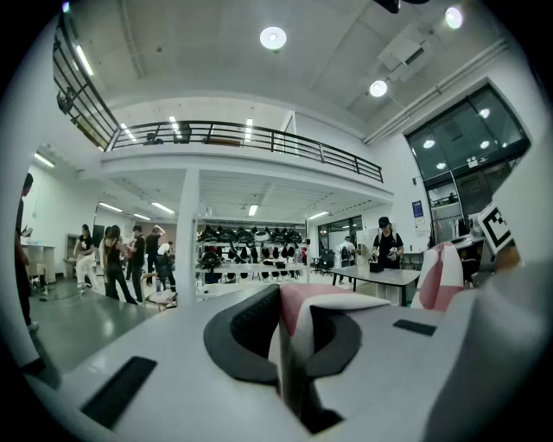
- which is deeper the spot at 287,107 or the spot at 349,201
- The spot at 349,201
- The spot at 263,128: more than 5 metres from the lens or not? True or false?
- False
- How far into the scene is the spot at 178,195, counting from the camera?
- Roughly 3.48 metres
- Next: the spot at 176,198 or the spot at 246,170, which is closer to the camera?
- The spot at 246,170
- Range to the spot at 400,208?
- Roughly 3.27 metres
